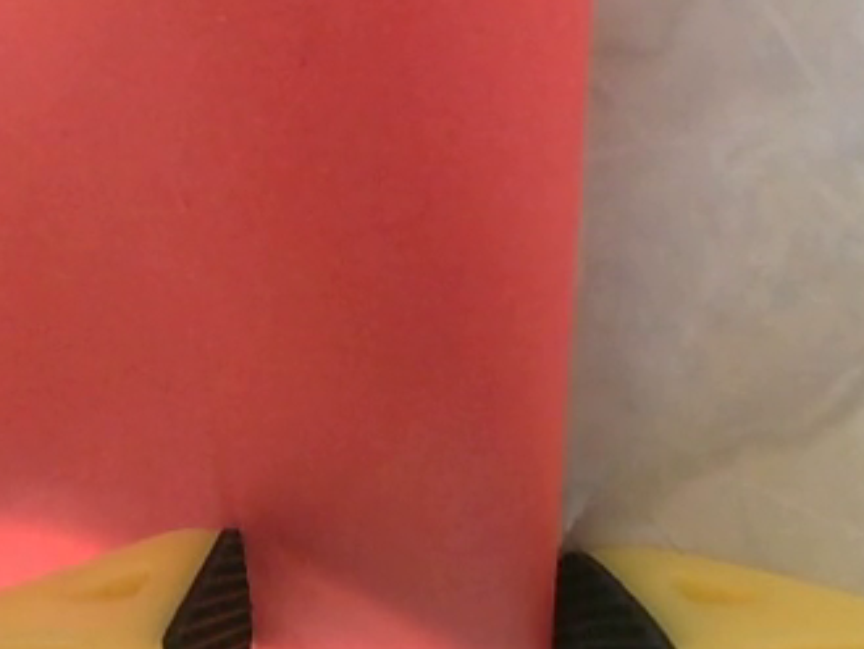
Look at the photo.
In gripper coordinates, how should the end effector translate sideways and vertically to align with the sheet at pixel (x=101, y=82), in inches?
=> Left by 1.0 in / up by 1.8 in
